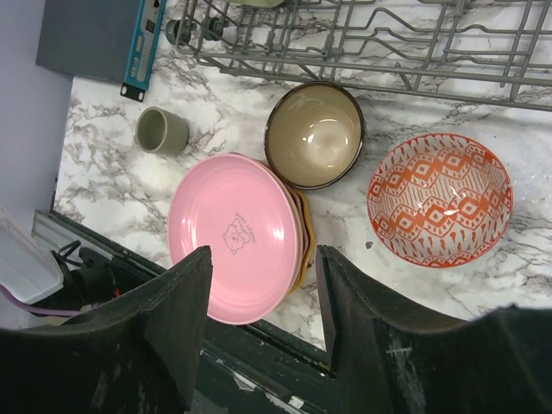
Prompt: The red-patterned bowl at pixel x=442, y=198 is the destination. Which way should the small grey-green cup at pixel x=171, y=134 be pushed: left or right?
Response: right

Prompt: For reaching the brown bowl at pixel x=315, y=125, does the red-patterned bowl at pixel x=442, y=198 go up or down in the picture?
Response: up

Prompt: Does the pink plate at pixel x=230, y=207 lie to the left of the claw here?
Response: Yes.

